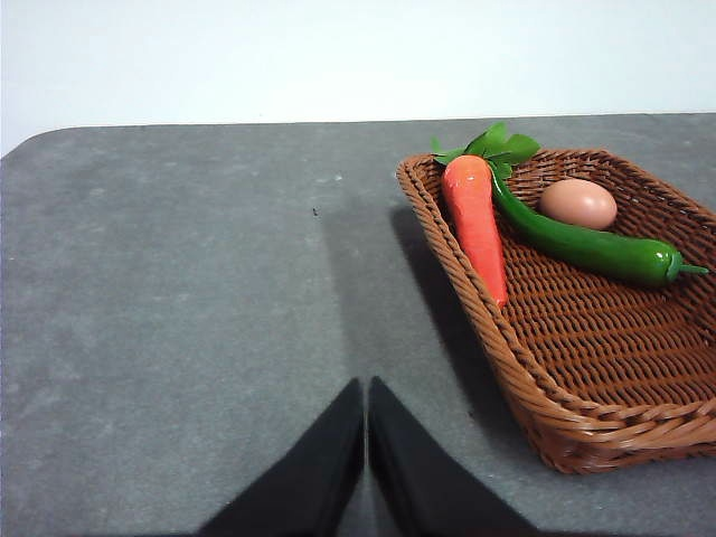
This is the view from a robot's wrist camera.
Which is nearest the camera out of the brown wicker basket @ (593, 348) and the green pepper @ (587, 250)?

The brown wicker basket

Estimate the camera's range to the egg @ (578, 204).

39.8 centimeters

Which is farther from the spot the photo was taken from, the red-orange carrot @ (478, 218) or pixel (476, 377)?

The red-orange carrot @ (478, 218)

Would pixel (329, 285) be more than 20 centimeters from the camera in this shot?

Yes

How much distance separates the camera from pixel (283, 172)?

55.5 centimeters

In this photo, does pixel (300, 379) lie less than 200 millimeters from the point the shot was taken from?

No

